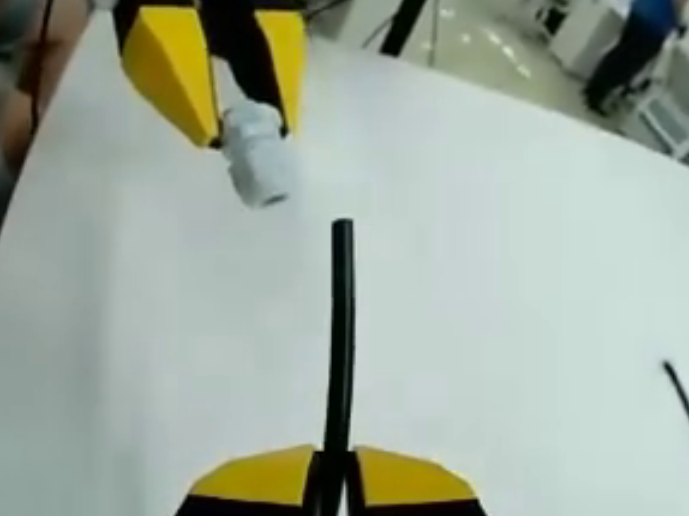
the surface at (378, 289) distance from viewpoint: 35.4 cm
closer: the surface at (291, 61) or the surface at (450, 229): the surface at (291, 61)
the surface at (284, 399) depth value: 27.3 cm
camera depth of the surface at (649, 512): 31.0 cm
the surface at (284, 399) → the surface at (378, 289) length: 11.3 cm
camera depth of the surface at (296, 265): 33.9 cm
